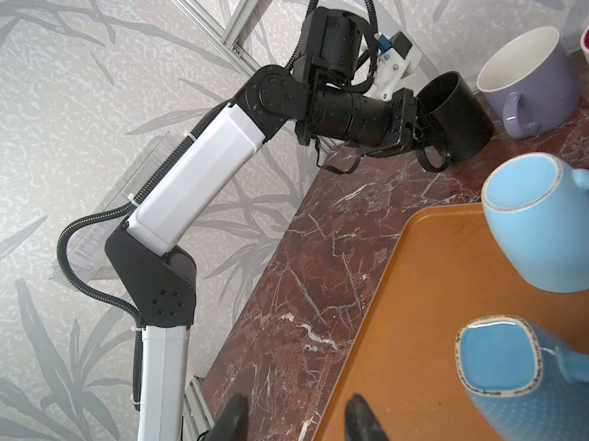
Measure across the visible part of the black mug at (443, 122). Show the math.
True size: about 12.2 cm
Opposite edges: (421, 90), (467, 158)
Size in pixels = sqrt((467 - 421)^2 + (158 - 90)^2) = 82 px
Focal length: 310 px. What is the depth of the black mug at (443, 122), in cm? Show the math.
Distance = focal length * true size / size in pixels = 310 * 12.2 / 82 = 46.1 cm
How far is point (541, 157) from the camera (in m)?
0.250
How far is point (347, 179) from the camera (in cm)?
72.9
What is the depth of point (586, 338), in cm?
25.1
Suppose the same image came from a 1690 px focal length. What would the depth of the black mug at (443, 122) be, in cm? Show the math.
Distance = focal length * true size / size in pixels = 1690 * 12.2 / 82 = 251.4 cm
